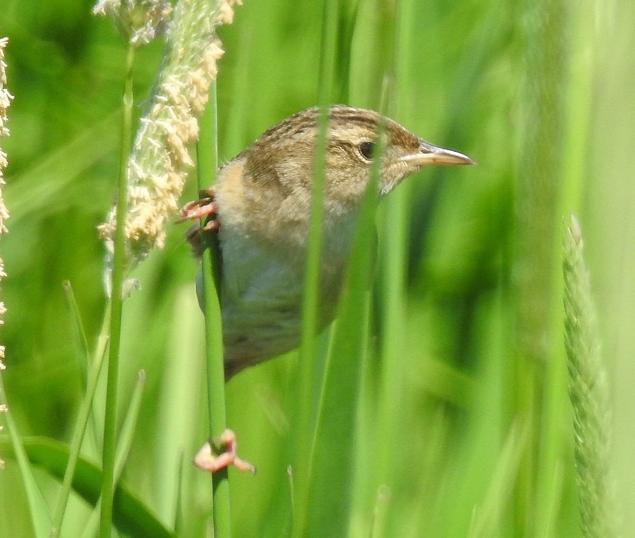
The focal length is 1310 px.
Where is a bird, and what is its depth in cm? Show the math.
Pixel: (283, 213)
Opposite edges: (225, 379), (370, 110)
Span in the image = √((370 − 225)² + (379 − 110)²) = 306 px
Actual span ≈ 5.4 cm
Depth = focal length × actual span ÷ span in the image = 1310 × 5.4 ÷ 306 = 23.1 cm
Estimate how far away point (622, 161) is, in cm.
13.2
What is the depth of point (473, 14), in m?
0.285
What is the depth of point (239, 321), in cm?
23.8
